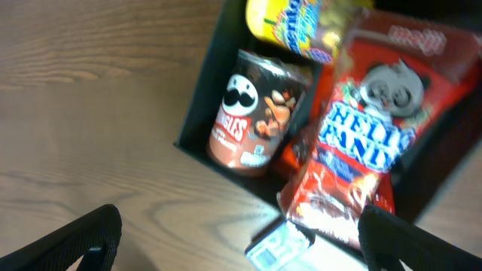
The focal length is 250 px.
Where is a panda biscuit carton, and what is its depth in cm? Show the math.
Position in the image: (409, 74)
Opposite edges: (334, 237), (428, 22)
Span in the image = √((428 − 334)² + (237 − 22)²) = 235 px
Physical span ≈ 13.9 cm
Distance = focal length × physical span ÷ span in the image = 250 × 13.9 ÷ 235 = 14.8 cm
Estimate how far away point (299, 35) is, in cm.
18.4
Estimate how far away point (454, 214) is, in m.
0.219
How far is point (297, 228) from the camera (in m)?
0.252
